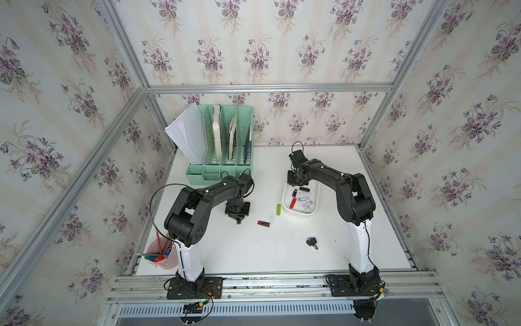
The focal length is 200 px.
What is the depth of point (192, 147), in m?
1.00
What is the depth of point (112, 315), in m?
0.69
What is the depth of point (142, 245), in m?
0.90
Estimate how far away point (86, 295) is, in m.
0.65
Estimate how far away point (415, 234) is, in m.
0.88
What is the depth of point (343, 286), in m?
0.74
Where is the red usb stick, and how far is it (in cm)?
(292, 205), 96.0 cm
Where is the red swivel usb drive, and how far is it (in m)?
(265, 224), 0.905 m
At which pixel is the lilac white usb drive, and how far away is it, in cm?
(310, 203), 97.1 cm
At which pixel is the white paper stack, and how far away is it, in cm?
(189, 131), 96.2 cm
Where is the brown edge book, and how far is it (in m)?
(232, 133), 0.999 m
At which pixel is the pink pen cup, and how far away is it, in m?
(162, 253), 0.773 m
